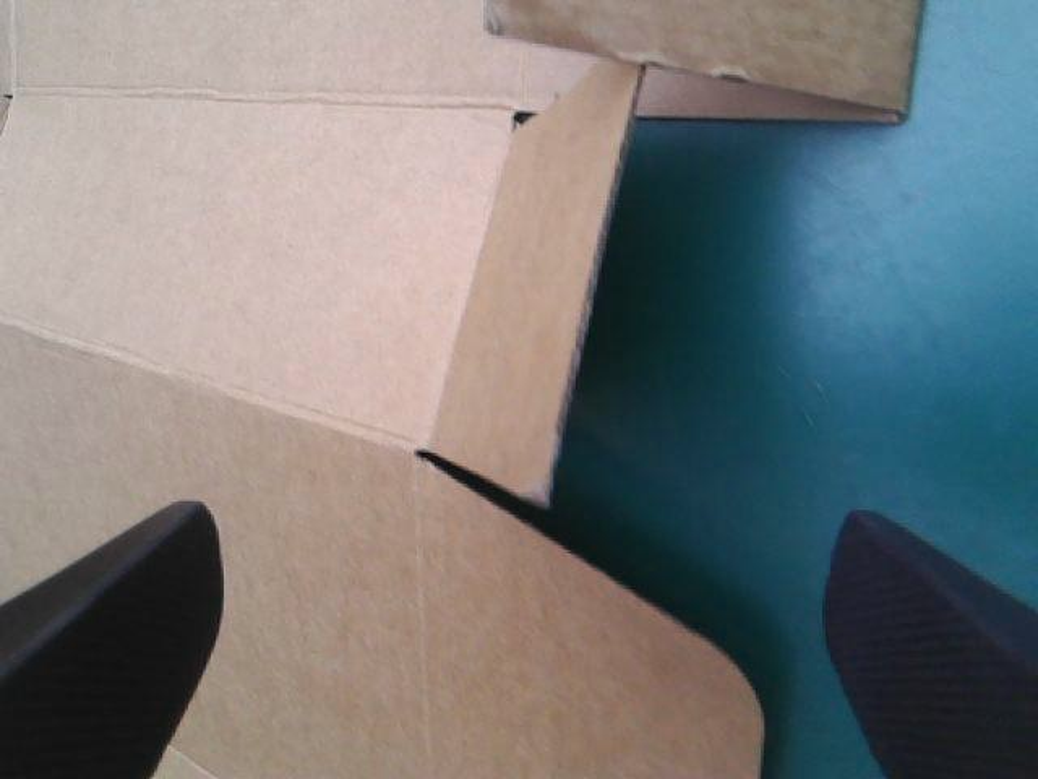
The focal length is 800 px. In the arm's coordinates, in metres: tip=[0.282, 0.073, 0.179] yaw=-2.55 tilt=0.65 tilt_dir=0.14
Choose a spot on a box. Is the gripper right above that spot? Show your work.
Box: at (297, 268)
Going straight down, the gripper lands at: (741, 454)
Gap right in the picture ≈ -0.145 m
Gap up in the picture ≈ 0.044 m
Picture right, in the arm's axes = (cos(yaw), sin(yaw)) = (cos(-2.55), sin(-2.55)) = (-0.830, -0.558)
Picture up, in the arm's axes = (-sin(yaw), cos(yaw)) = (0.558, -0.830)
Move = gap right × picture right + gap up × picture up = -0.145 × (-0.830, -0.558) + 0.044 × (0.558, -0.830) = (0.145, 0.044) m
Goal = tip + move = (0.282, 0.073) + (0.145, 0.044) = (0.427, 0.117) m
Length of the move = √(0.145² + 0.044²) = 0.152 m
Lined up (within 0.02 m)? 0.152 ≥ 0.02, so no
